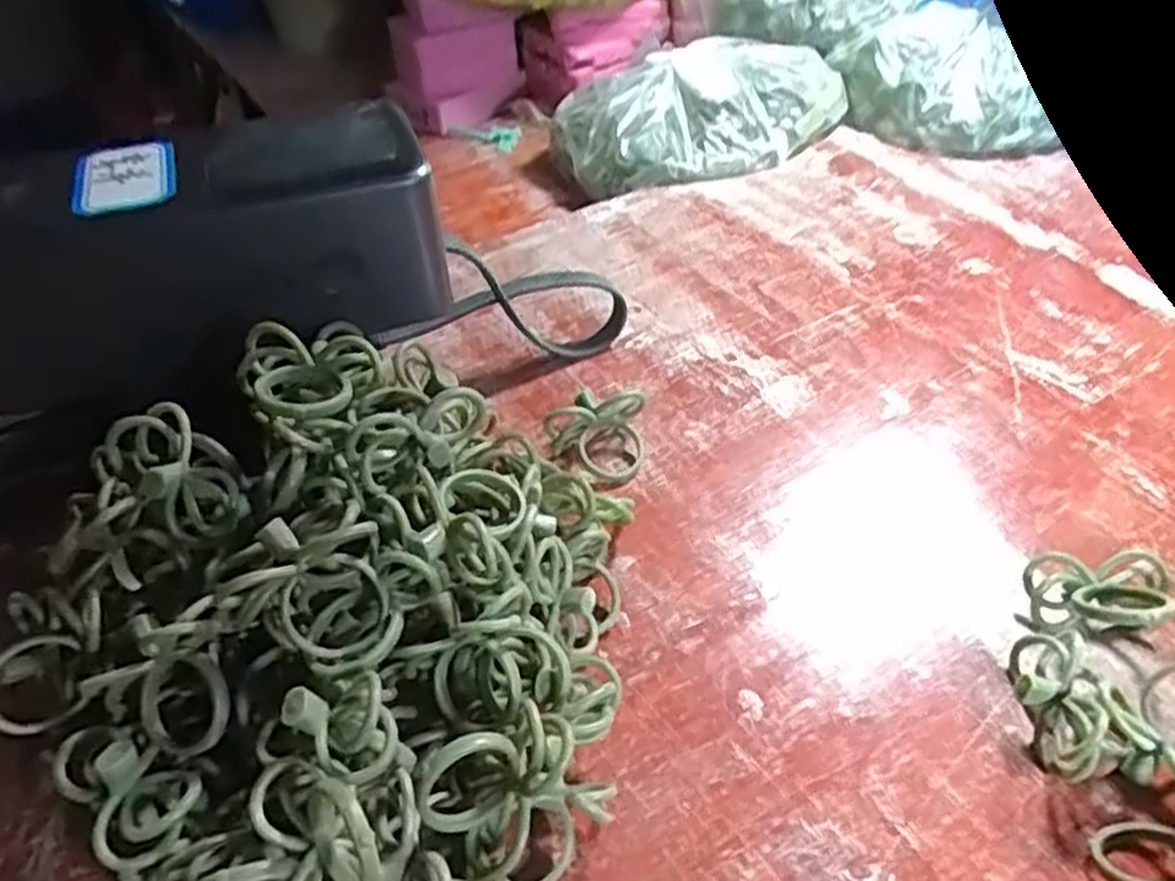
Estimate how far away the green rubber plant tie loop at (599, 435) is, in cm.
26.9
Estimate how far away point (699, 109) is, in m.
0.409
